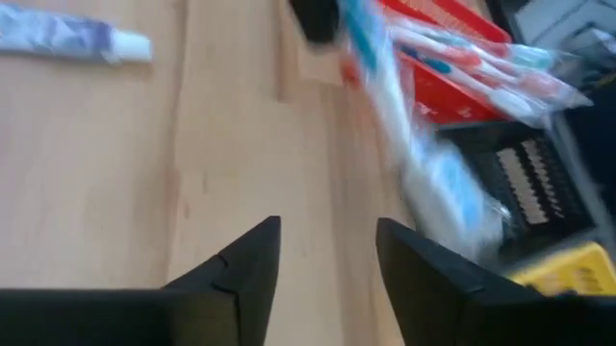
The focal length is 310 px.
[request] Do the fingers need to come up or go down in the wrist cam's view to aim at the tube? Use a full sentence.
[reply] In image space, the end effector points at the tube after moving up.
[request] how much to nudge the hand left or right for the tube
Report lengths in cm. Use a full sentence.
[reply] The sideways correction needed to align the end effector with the tube is 17.1 cm left.
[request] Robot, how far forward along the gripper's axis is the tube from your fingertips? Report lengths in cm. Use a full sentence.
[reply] The gripper's remaining advance to be level with the tube is 10.9 cm.
